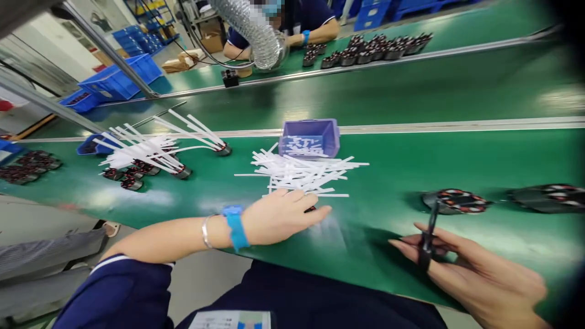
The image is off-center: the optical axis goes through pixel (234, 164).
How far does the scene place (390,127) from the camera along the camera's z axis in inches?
14.51

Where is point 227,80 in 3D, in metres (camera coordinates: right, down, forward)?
(-0.034, -0.528, 0.686)

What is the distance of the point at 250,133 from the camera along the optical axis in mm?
454

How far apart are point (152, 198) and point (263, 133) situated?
42.4 cm

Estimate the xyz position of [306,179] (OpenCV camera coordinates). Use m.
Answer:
(0.160, 0.046, 0.317)

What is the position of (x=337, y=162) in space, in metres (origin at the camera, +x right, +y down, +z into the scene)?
(0.236, -0.004, 0.331)

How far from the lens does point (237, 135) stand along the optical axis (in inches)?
17.93

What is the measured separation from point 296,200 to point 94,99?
5.059 feet

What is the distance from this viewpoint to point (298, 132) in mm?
403

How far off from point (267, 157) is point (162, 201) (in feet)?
1.128

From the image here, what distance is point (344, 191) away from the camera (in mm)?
296

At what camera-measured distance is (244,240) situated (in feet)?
0.598

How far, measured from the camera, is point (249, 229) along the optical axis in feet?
0.634

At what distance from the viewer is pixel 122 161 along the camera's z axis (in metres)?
0.527

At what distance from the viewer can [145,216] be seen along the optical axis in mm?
412
